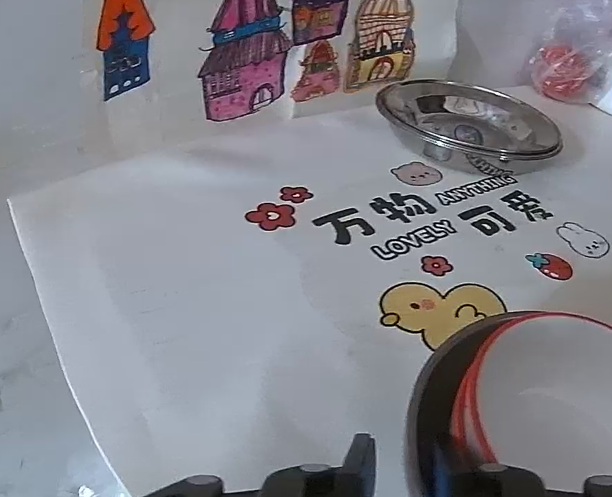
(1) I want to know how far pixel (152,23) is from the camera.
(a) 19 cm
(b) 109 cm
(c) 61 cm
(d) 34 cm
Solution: (d)
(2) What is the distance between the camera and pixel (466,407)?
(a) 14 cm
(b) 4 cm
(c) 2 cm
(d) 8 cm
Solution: (a)
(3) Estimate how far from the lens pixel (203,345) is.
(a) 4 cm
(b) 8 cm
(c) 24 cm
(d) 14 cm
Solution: (c)
